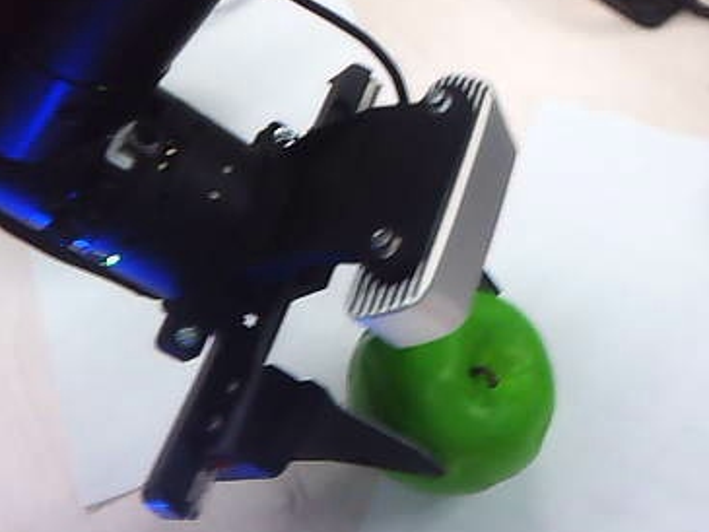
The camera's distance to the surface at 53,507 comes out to 39.7cm.
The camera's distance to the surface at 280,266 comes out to 25.2cm.
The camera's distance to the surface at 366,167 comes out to 23.2cm.
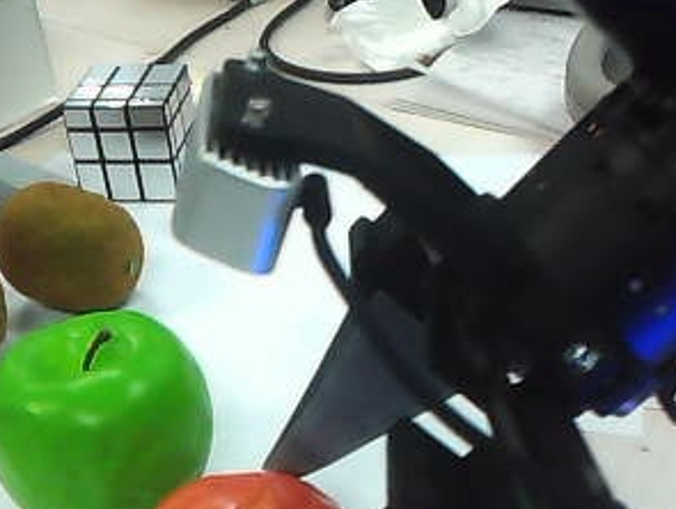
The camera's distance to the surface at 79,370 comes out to 35.1cm.
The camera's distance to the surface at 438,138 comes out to 63.0cm.
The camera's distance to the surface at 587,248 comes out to 23.3cm.
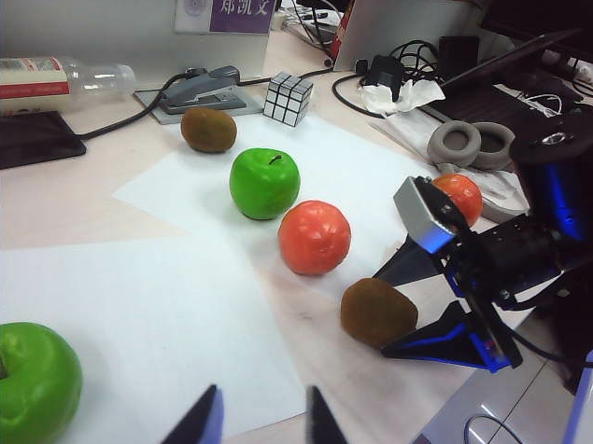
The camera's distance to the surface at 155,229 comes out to 44.2cm.
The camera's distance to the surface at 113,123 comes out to 56.1cm.
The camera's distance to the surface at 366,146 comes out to 70.2cm.
